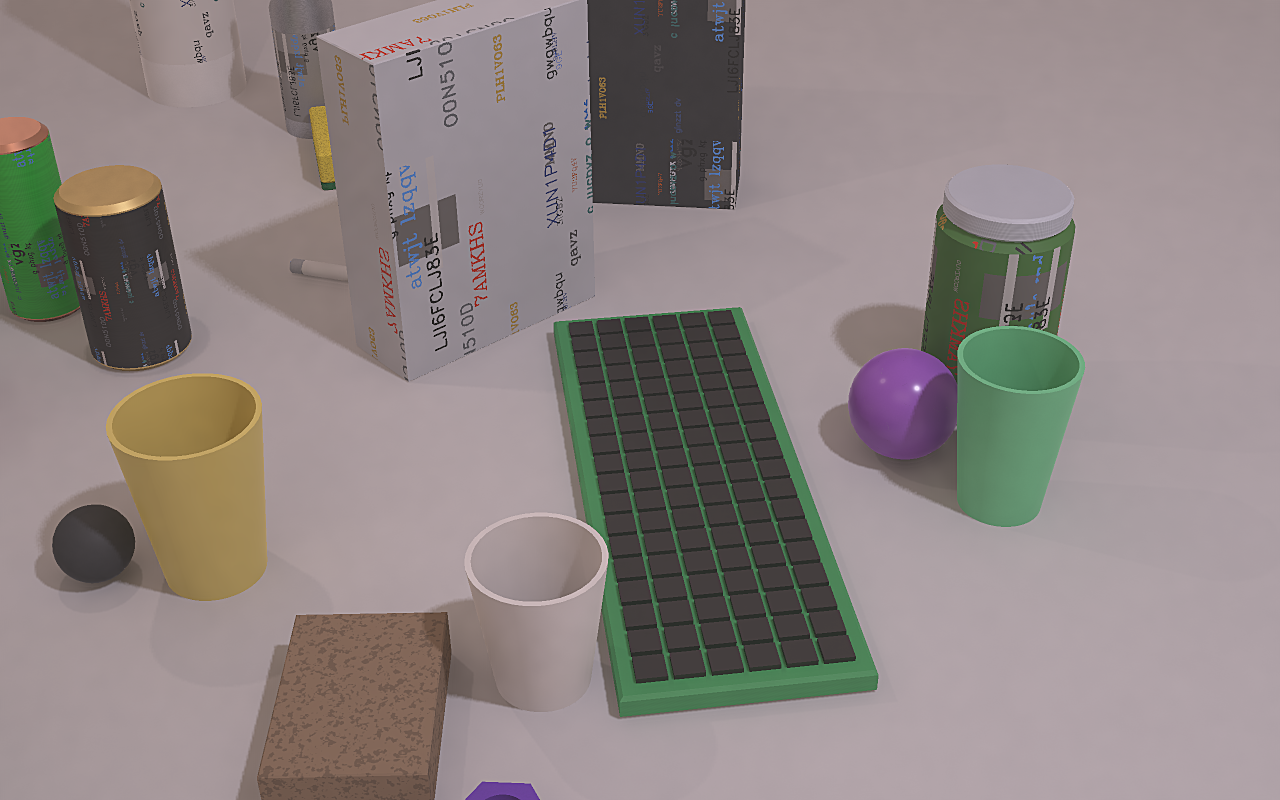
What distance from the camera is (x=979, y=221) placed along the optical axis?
88.9 centimetres

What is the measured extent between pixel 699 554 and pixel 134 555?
31.8 centimetres

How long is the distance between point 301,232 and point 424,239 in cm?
24.9

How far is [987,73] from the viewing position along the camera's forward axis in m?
1.43

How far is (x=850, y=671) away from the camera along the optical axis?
0.77 m

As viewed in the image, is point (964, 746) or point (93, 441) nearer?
point (964, 746)

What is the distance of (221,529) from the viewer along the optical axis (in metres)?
0.81

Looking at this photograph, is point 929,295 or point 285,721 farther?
point 929,295

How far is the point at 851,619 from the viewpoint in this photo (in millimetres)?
801

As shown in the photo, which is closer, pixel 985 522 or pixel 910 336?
pixel 985 522

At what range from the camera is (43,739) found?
75.5 centimetres

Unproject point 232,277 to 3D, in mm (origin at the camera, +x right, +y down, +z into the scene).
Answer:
(-297, -89, 1127)

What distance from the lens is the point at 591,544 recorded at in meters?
0.76

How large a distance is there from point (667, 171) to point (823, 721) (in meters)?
0.55

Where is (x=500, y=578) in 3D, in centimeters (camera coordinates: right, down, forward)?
(-7.0, 8.9, 77.4)

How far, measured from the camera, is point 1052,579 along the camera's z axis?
2.778ft

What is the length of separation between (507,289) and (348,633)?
331mm
